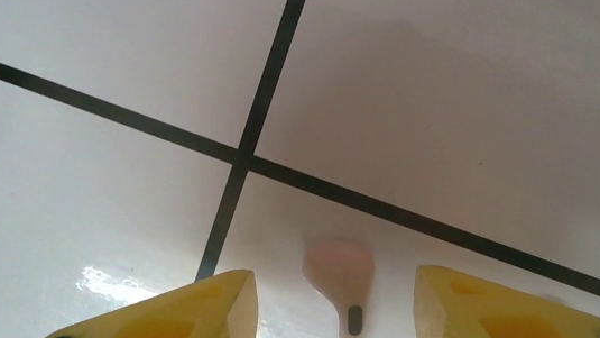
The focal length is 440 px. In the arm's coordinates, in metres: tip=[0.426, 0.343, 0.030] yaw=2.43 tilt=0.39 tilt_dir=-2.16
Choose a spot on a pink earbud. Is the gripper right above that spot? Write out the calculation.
Pink earbud: at (342, 284)
Where the gripper would land: (336, 267)
Gap right in the picture ≈ 0.001 m
Gap up in the picture ≈ -0.004 m
Picture right, in the arm's axes = (cos(yaw), sin(yaw)) = (cos(2.43), sin(2.43)) = (-0.757, 0.653)
Picture up, in the arm's axes = (-sin(yaw), cos(yaw)) = (-0.653, -0.757)
Move = gap right × picture right + gap up × picture up = 0.001 × (-0.757, 0.653) + (-0.004) × (-0.653, -0.757) = (0.002, 0.004) m
Goal = tip + move = (0.426, 0.343) + (0.002, 0.004) = (0.428, 0.347) m
Distance to move = √(0.002² + 0.004²) = 0.004 m
Lined up (within 0.02 m)? 0.004 < 0.02, so yes
